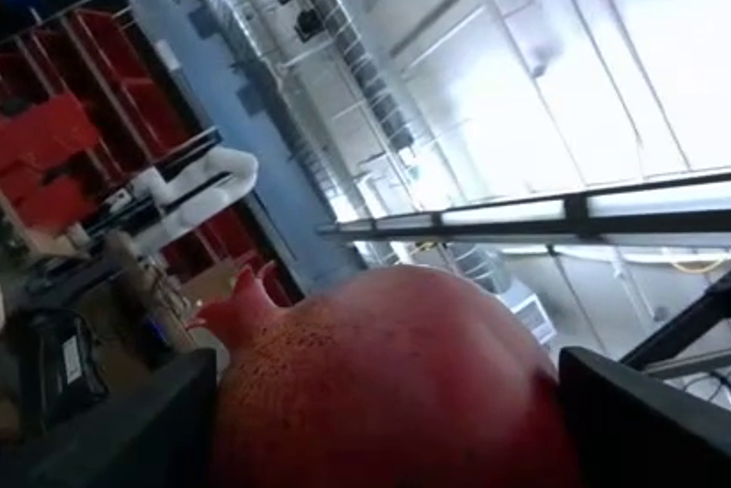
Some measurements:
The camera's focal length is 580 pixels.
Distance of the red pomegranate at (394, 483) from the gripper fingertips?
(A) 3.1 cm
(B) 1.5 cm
(A)
